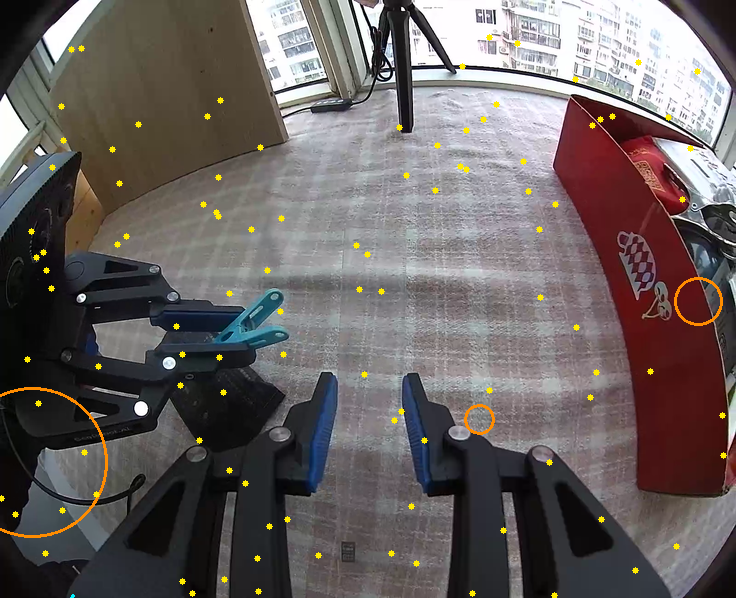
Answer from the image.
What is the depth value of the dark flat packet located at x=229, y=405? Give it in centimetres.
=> 17.3 centimetres.
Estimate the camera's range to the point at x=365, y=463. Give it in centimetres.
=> 15.2 centimetres.
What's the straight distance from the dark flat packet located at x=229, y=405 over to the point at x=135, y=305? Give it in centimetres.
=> 9.4 centimetres.
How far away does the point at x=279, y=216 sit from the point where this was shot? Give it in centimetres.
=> 25.7 centimetres.
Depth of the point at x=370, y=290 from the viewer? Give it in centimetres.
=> 20.1 centimetres.
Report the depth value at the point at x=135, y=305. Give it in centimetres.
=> 12.1 centimetres.
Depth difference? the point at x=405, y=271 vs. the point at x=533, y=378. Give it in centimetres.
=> 5.1 centimetres.
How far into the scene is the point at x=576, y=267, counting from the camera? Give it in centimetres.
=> 17.5 centimetres.
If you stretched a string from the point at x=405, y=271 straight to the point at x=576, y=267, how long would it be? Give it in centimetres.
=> 13.7 centimetres.
